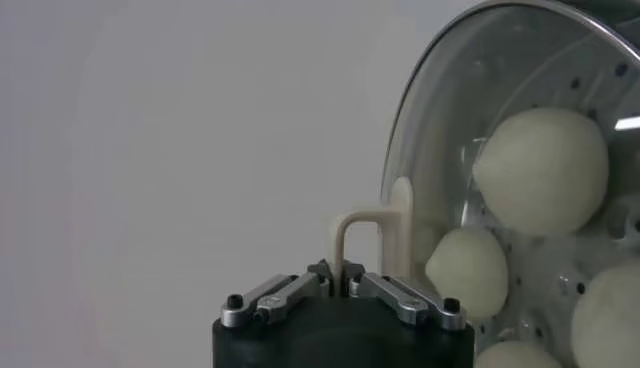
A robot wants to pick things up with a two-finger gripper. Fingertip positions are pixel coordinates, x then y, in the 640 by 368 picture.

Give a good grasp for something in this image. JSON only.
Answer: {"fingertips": [[516, 239], [571, 99]]}

